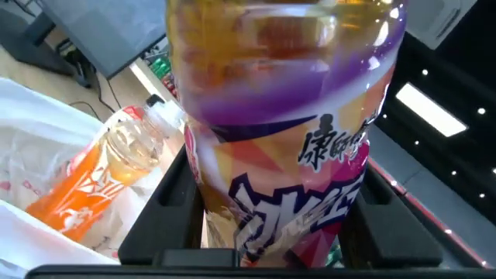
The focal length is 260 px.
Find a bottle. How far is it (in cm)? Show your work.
Position in the image: (121, 159)
Opposite edges: (90, 147), (128, 185)
Apparent size = √((128 - 90)² + (185 - 147)²) = 54 px
Real size ≈ 6.0 cm
Distance = focal length · real size / apparent size = 260 · 6.0 / 54 = 28.9 cm
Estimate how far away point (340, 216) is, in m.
0.08
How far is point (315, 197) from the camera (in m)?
0.07
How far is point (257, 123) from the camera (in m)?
0.06
